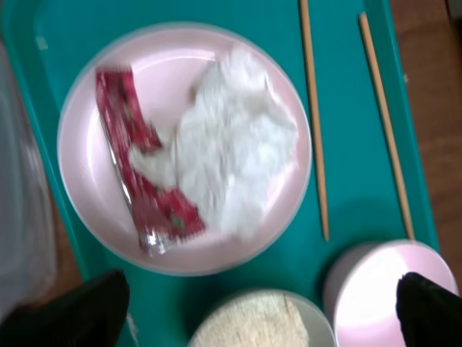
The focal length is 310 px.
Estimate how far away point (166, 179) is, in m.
0.230
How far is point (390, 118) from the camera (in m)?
0.299
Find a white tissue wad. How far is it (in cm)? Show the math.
Location: (221, 158)
Endpoints: (186, 197), (279, 101)
Span in the image = sqrt((279 - 186)^2 + (197 - 101)^2) = 134 px
Real span: about 10.8 cm
Depth = focal length * real span / span in the image = 310 * 10.8 / 134 = 25.0 cm
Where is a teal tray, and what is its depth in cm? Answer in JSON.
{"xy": [57, 30], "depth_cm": 22.8}
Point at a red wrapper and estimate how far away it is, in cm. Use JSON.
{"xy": [168, 222], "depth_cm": 23.2}
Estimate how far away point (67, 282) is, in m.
0.238
